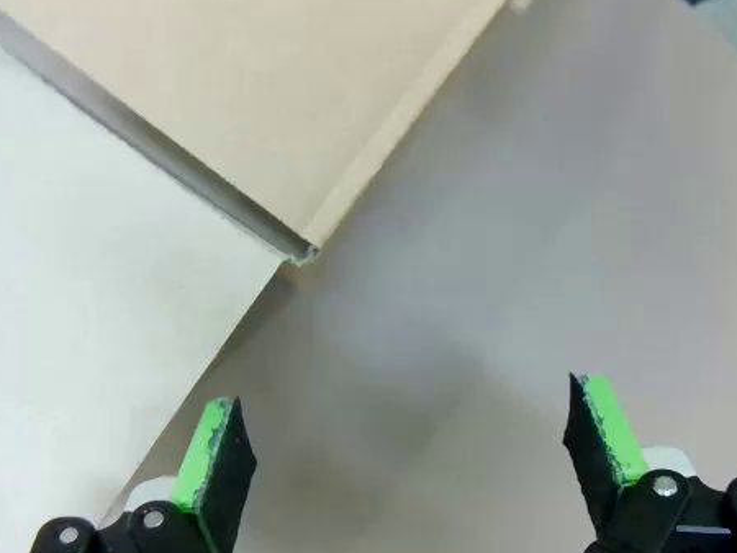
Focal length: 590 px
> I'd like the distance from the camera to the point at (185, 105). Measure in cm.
13.5 centimetres
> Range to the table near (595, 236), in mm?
265 millimetres
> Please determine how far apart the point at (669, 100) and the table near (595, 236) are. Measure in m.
0.090 metres
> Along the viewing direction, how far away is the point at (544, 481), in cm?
25.2 centimetres
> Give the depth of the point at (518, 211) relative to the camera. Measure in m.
0.263 metres
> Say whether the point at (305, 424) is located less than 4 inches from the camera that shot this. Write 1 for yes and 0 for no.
0
